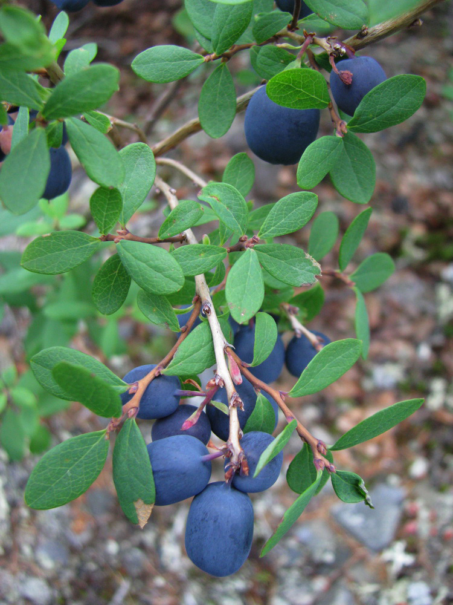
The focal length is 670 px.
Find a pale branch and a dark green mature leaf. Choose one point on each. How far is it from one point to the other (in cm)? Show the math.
Pale branch: pixel (217, 338), depth ≈ 12.6 cm
Dark green mature leaf: pixel (136, 480), depth ≈ 11.6 cm
Gap in the image plane ≈ 2.8 cm
Depth gap = 12.6 - 11.6 = 1.0 cm
Total distance = √(gap in the image plane² + depth gap²) = √(2.8² + 1.0²) = 3.0 cm
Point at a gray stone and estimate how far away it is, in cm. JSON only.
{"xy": [374, 518], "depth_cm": 31.8}
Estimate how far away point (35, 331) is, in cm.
25.7
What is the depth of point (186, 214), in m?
0.134
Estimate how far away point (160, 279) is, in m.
0.124
